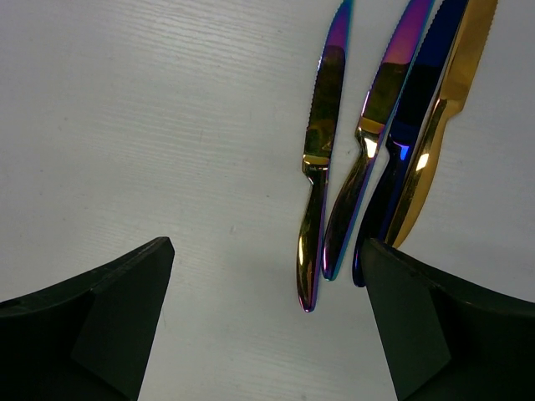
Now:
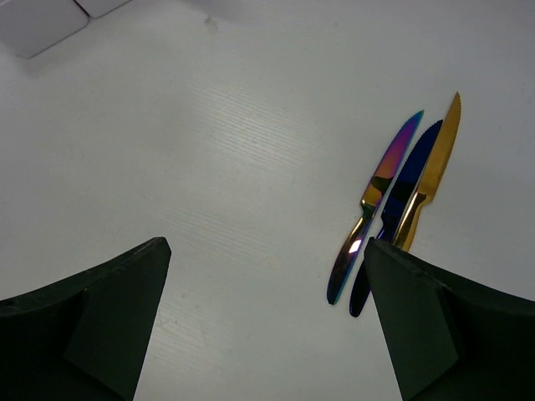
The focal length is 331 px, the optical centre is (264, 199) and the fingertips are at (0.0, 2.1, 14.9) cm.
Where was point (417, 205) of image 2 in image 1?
[439, 117]
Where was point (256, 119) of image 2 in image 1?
[173, 17]
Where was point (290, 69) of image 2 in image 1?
out of view
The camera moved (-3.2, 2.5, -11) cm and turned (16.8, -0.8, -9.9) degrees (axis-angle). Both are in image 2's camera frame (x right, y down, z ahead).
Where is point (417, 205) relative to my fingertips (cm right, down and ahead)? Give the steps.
In image 1: (439, 117)
Lens distortion: small
With the camera's turn undone = (439, 117) rotated by (-16.8, 0.8, 9.9) degrees = (445, 246)
Shift in y = 246 - 205 = 41 px
Pixels from centre = 246 - 199 = 47 px
Depth = (focal length * move down - pixels from centre * move ahead) / shift = (331 * 2.5 - 47 * (-11)) / 41 = (827.5 - (-517)) / 41 = 1344.5 / 41 = 32.8 cm
Right of the camera ≈ 15.3 cm
Down from the camera ≈ 0.6 cm
From the fingertips = (right, down, depth) - fingertips = (15.3, 0.6, 32.8) - (0.0, 2.1, 14.9) = (15.3, -1.5, 17.9) cm
Would the fingertips close on that exact spot? no
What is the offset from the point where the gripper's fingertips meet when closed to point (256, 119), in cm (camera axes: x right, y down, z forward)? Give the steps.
In image 1: (173, 17)
Lens distortion: small
With the camera's turn undone = (173, 17) rotated by (-16.8, 0.8, 9.9) degrees = (209, 118)
Shift in x = 209 - 256 = -47 px
Pixels from centre = 209 - 264 = -55 px
Depth = (focal length * move right - pixels from centre * move ahead) / shift = (331 * (-3.2) - (-55) * (-11)) / (-47) = (-1059.2 - 605) / (-47) = -1664.2 / (-47) = 35.4 cm
Right of the camera = (x - centre x) * depth / focal length = (256 - 264) * 35.4 / 331 = -0.9 cm
Down from the camera = (y - centre y) * depth / focal length = (119 - 199) * 35.4 / 331 = -8.6 cm
From the fingertips = (right, down, depth) - fingertips = (-0.9, -8.6, 35.4) - (0.0, 2.1, 14.9) = (-0.9, -10.7, 20.5) cm
Would the fingertips close on that exact spot? no
